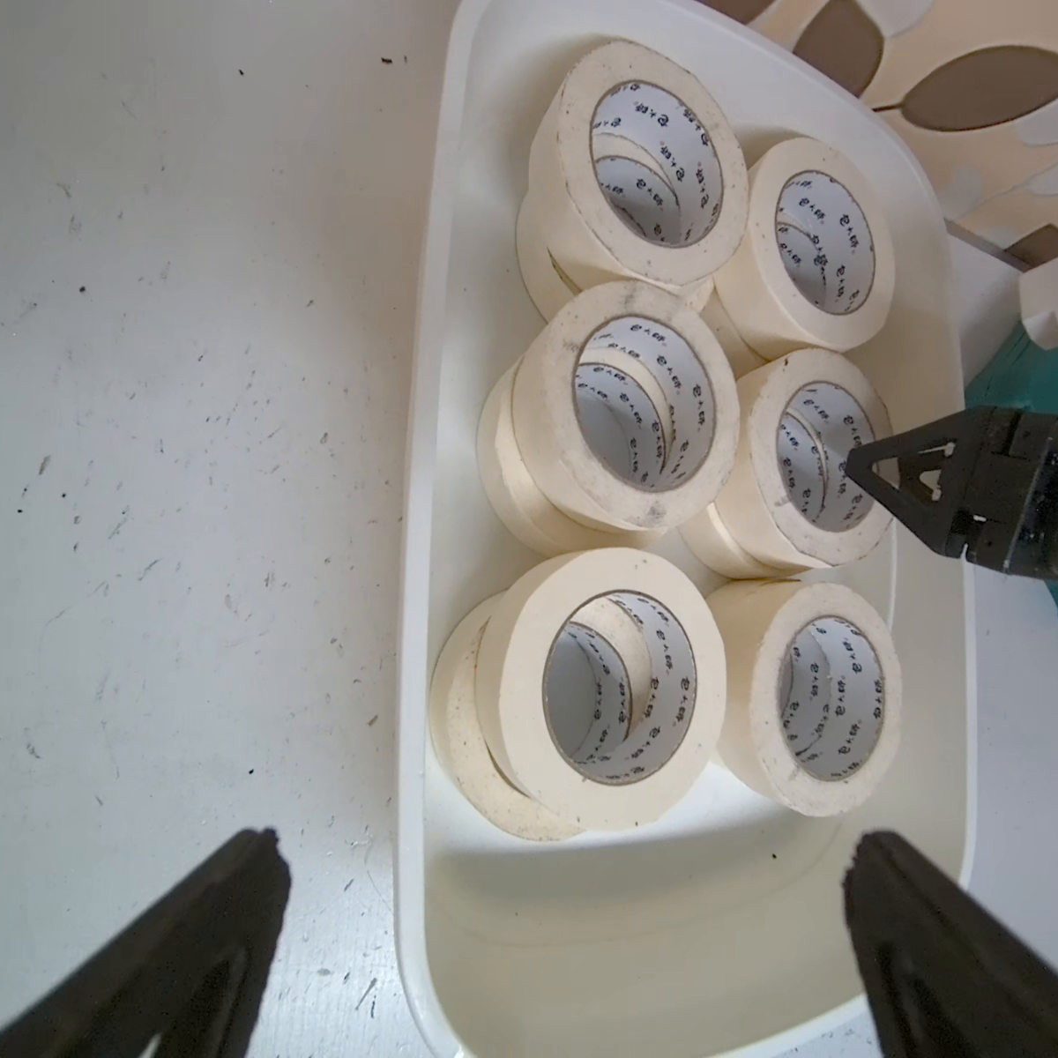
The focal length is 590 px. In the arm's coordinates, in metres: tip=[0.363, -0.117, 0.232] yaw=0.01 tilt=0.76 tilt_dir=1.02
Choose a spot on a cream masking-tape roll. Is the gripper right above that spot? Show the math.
Cream masking-tape roll: pixel (845, 721)
Going straight down, the gripper lands at: (406, 732)
Gap right in the picture ≈ 0.262 m
Gap up in the picture ≈ -0.020 m
Picture right, in the arm's axes = (cos(yaw), sin(yaw)) = (cos(0.01), sin(0.01)) = (1.000, 0.010)
Picture up, in the arm's axes = (-sin(yaw), cos(yaw)) = (-0.010, 1.000)
Move = gap right × picture right + gap up × picture up = 0.262 × (1.000, 0.010) + (-0.020) × (-0.010, 1.000) = (0.262, -0.017) m
Goal = tip + move = (0.363, -0.117) + (0.262, -0.017) = (0.625, -0.134) m
Length of the move = √(0.262² + (-0.017)²) = 0.263 m
Lined up (within 0.02 m)? 0.263 ≥ 0.02, so no
